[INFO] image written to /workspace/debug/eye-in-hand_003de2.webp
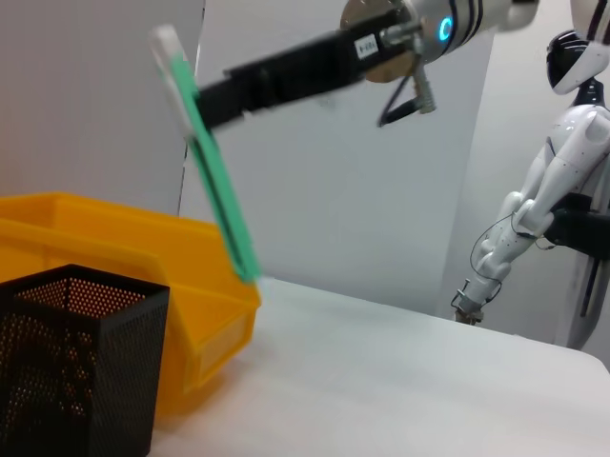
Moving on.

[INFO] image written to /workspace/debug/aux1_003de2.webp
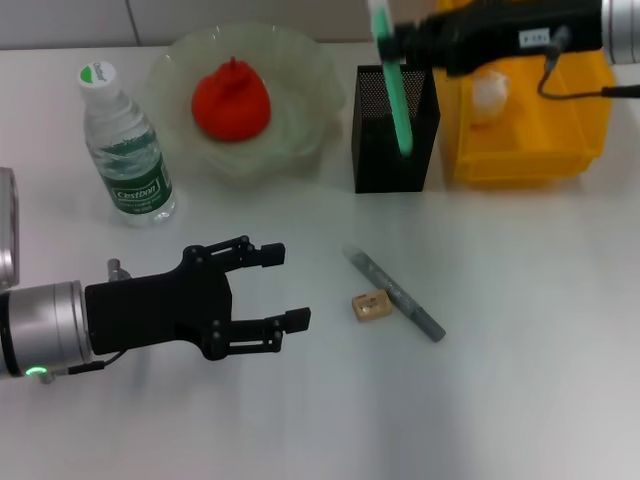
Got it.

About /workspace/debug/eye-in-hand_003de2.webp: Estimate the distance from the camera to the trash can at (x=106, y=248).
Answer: 15.3 inches
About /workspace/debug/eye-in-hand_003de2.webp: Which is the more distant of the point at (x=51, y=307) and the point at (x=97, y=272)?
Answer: the point at (x=97, y=272)
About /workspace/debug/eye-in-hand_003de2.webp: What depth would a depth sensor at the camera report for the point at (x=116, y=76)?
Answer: 25.9 inches
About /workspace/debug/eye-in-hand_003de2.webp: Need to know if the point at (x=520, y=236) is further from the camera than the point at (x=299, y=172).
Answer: yes
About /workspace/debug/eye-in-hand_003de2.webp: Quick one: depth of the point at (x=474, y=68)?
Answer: 30.4 inches
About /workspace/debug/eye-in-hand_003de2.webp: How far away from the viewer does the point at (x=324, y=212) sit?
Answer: 32.7 inches
